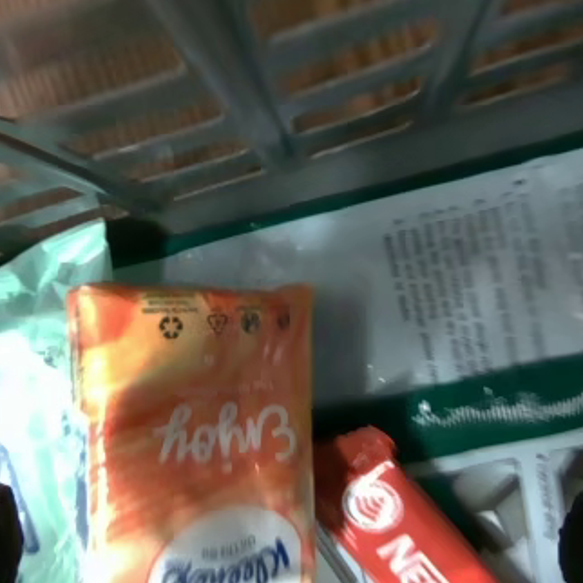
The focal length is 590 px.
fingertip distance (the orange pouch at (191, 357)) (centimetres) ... 4
